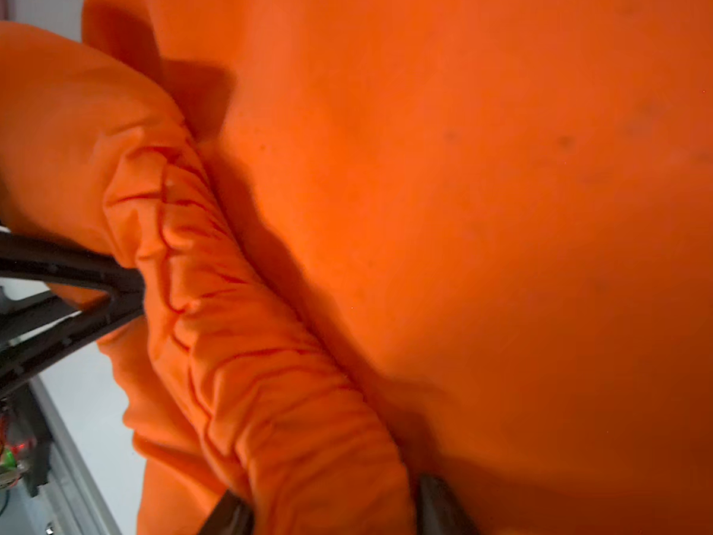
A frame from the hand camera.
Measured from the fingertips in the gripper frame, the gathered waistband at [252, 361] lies two centimetres left, three centimetres up and one centimetre forward.
